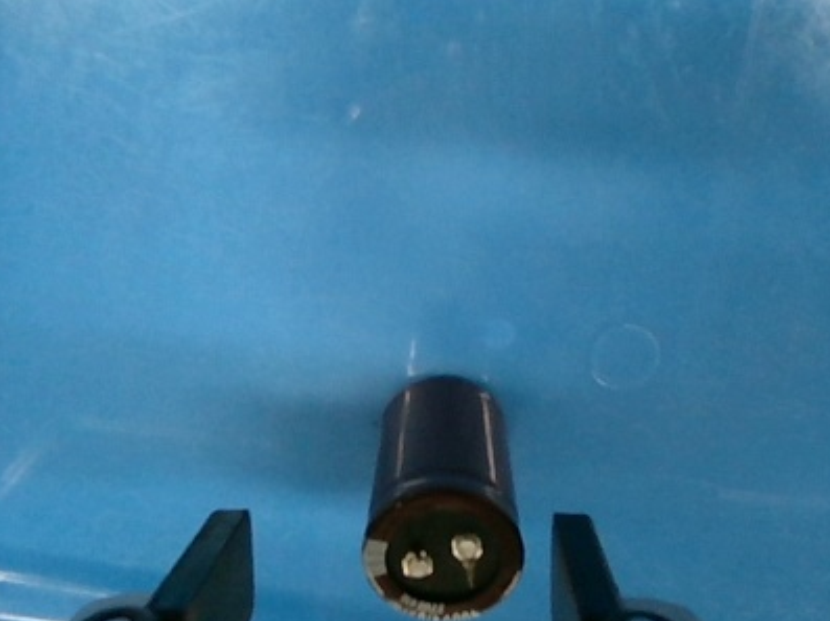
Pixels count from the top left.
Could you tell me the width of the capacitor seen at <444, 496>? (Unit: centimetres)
~2.8 centimetres.
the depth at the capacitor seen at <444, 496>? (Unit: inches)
~5.8 inches.
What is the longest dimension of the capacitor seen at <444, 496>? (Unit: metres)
~0.053 metres.
